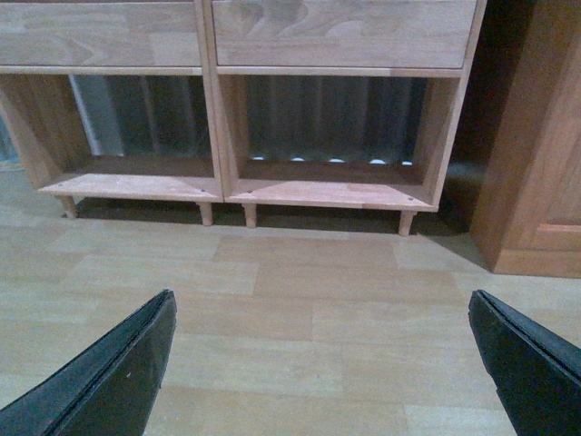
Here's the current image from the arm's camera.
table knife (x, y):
Not visible.
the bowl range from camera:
Not in view.
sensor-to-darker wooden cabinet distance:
30.1 inches.
